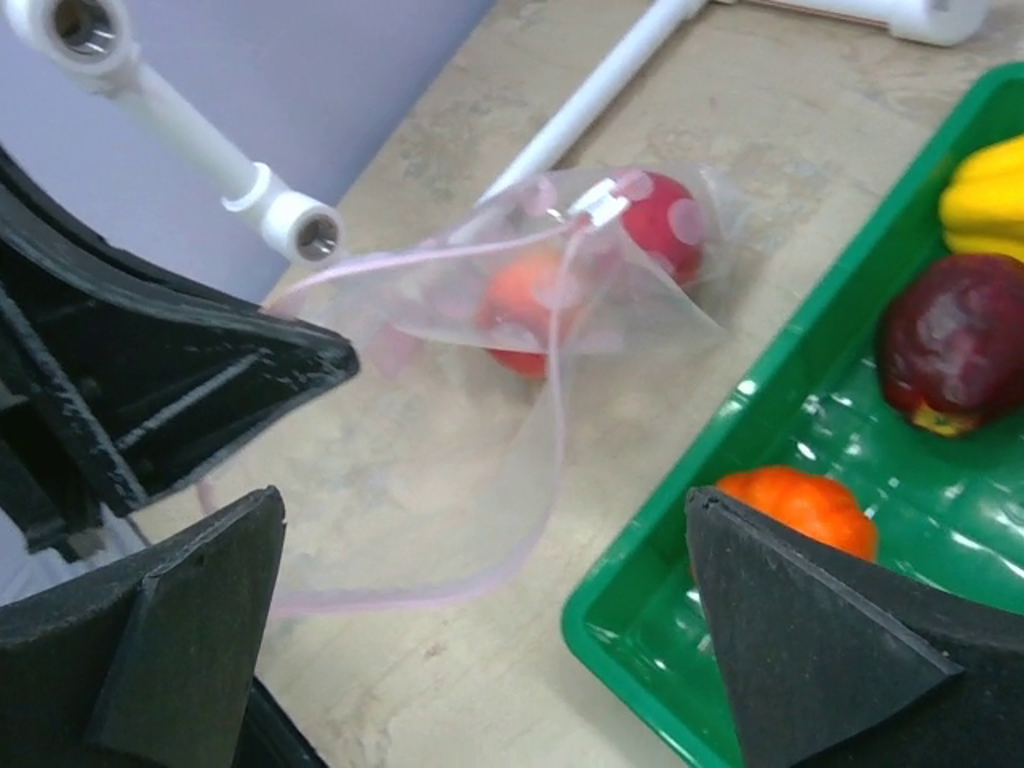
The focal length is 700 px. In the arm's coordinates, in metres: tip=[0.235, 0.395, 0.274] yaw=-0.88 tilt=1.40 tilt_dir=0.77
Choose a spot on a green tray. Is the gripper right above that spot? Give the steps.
Green tray: pixel (1012, 508)
Spot straight below the gripper: (713, 697)
Gap right in the picture ≈ 0.150 m
Gap up in the picture ≈ 0.070 m
Picture right, in the arm's axes = (cos(yaw), sin(yaw)) = (cos(-0.88), sin(-0.88)) = (0.637, -0.771)
Picture up, in the arm's axes = (-sin(yaw), cos(yaw)) = (0.771, 0.637)
Move = gap right × picture right + gap up × picture up = 0.150 × (0.637, -0.771) + 0.070 × (0.771, 0.637) = (0.150, -0.071) m
Target = tip + move = (0.235, 0.395) + (0.150, -0.071) = (0.385, 0.324) m
Length of the move = √(0.150² + (-0.071)²) = 0.166 m
Lined up (within 0.02 m)? 0.166 ≥ 0.02, so no
